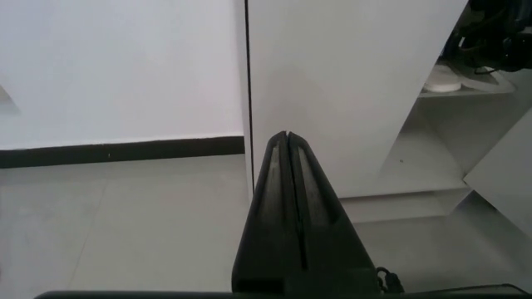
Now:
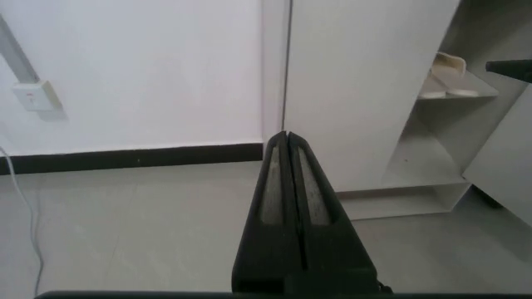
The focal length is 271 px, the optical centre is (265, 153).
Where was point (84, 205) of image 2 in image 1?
[49, 205]
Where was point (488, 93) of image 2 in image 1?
[504, 89]
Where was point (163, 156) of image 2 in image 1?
[135, 150]
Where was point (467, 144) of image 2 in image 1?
[474, 146]
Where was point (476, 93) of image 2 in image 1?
[493, 88]
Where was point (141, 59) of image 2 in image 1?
[96, 44]
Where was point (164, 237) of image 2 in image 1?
[134, 243]
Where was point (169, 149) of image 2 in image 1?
[141, 143]
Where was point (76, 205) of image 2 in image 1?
[40, 205]
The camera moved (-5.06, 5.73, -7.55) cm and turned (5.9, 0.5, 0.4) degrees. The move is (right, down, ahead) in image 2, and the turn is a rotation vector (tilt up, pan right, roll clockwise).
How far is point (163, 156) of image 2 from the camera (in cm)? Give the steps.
Match in image 1: (135, 150)
Lens distortion: small
Corrected for the turn = (135, 150) rotated by (-5.9, -0.5, -0.4) degrees = (132, 179)
Disparity in x = 132 - 163 = -31 px
Pixels from centre = 132 - 265 = -133 px
Depth = (focal length × move right - pixels from centre × move ahead) / disparity = (271 × (-5.06) - (-133) × (-7.55)) / (-31) = (-1371.26 - 1004.15) / (-31) = -2375.41 / (-31) = 76.6 cm
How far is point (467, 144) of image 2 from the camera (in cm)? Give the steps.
Match in image 1: (474, 146)
Lens distortion: small
Corrected for the turn = (474, 146) rotated by (-5.9, -0.5, -0.4) degrees = (471, 172)
Disparity in y = 172 - 144 = 28 px
Pixels from centre = 172 - 153 = 19 px
Depth = (focal length × move down - pixels from centre × move ahead) / disparity = (271 × 5.73 - 19 × (-7.55)) / 28 = (1552.83 - (-143.45)) / 28 = 1696.28 / 28 = 60.6 cm
